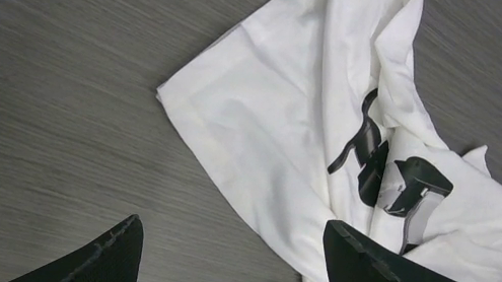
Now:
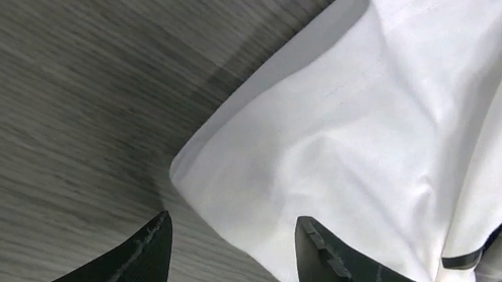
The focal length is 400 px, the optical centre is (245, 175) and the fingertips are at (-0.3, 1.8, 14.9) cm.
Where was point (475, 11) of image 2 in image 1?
[298, 33]
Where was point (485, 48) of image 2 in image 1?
[312, 50]
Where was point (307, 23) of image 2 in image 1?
[215, 40]
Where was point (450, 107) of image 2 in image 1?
[306, 82]
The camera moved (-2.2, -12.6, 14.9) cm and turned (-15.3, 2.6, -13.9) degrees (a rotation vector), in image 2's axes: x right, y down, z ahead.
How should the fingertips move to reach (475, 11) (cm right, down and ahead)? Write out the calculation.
Match in image 1: (298, 33)
Lens distortion: small
Without the rotation = (298, 33) rotated by (15.3, -2.6, 13.9) degrees = (337, -82)
Shift in x = 337 − 475 = -138 px
Pixels from centre = 337 − 245 = 92 px
Depth = (focal length × move right − pixels from centre × move ahead) ÷ shift = (400 × (-2.2) − 92 × 14.9) ÷ (-138) = (-880 − 1370.8) ÷ (-138) = -2250.8 ÷ (-138) = 16.3 cm
Right of the camera ≈ 9.5 cm
Down from the camera ≈ -6.8 cm
From the fingertips = (right, down, depth) − fingertips = (9.5, -6.8, 16.3) − (-0.3, 1.8, 14.9) = (9.8, -8.6, 1.4) cm
If I closed now, would that point be between the fingertips? no
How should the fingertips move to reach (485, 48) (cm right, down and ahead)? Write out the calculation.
Match in image 1: (312, 50)
Lens distortion: small
Without the rotation = (312, 50) rotated by (15.3, -2.6, 13.9) degrees = (346, -57)
Shift in x = 346 − 485 = -139 px
Pixels from centre = 346 − 245 = 101 px
Depth = (focal length × move right − pixels from centre × move ahead) ÷ shift = (400 × (-2.2) − 101 × 14.9) ÷ (-139) = (-880 − 1504.9) ÷ (-139) = -2384.9 ÷ (-139) = 17.2 cm
Right of the camera ≈ 10.5 cm
Down from the camera ≈ -5.5 cm
From the fingertips = (right, down, depth) − fingertips = (10.5, -5.5, 17.2) − (-0.3, 1.8, 14.9) = (10.8, -7.3, 2.3) cm
If I closed now, would that point be between the fingertips? no
